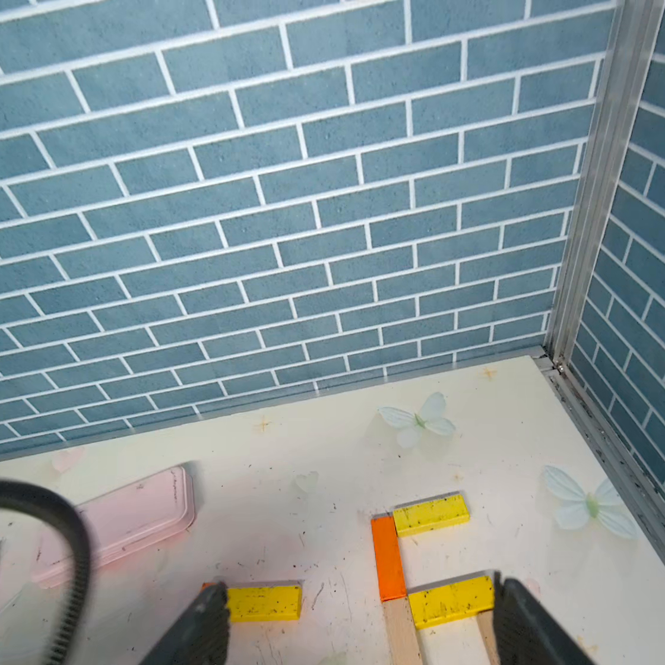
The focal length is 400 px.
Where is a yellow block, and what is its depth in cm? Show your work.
Position in the image: (437, 513)
Edge pixels: (395, 524), (466, 506)
Apparent size = sqrt((466 - 395)^2 + (524 - 506)^2) = 73 px
True size ≈ 9.1 cm
Depth = focal length * true size / apparent size = 400 * 9.1 / 73 = 49.9 cm
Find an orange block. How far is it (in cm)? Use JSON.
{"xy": [386, 547], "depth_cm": 47.8}
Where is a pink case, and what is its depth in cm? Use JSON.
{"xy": [141, 513], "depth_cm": 53.9}
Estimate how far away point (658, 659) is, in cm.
38.1
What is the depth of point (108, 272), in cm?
53.1
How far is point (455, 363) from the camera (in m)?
0.716
